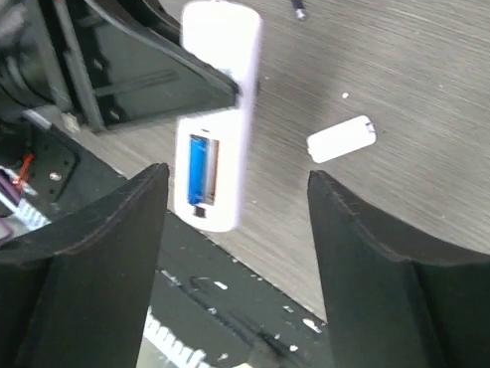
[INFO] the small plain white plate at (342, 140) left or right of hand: right
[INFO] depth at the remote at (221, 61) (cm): 20.9
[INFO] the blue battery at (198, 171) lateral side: left
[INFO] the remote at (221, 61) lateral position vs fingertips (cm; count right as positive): -1.0
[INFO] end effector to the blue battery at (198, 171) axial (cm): 4.9
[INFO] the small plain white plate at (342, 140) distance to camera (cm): 35.5
